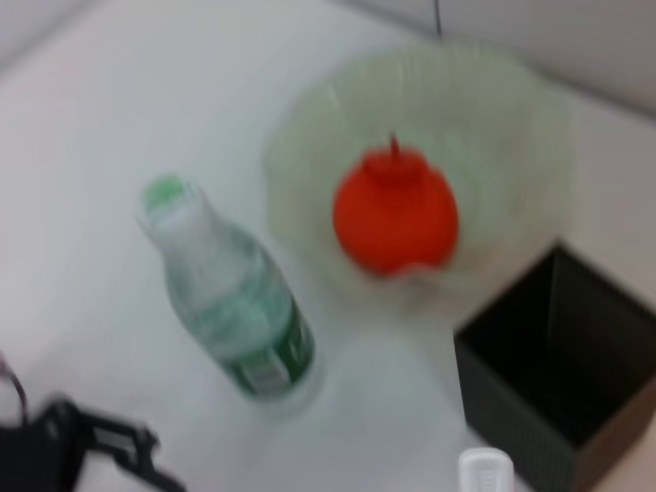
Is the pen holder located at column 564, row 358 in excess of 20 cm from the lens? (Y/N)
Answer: Y.
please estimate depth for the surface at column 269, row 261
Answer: Approx. 33.2 cm.
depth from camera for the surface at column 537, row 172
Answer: Approx. 44.5 cm.
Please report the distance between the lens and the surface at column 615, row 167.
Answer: Approx. 45.5 cm.
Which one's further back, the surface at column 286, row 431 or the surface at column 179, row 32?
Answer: The surface at column 179, row 32.
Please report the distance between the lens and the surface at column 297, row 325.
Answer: Approx. 35.7 cm.
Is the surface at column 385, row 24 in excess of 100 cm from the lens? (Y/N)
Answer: N.
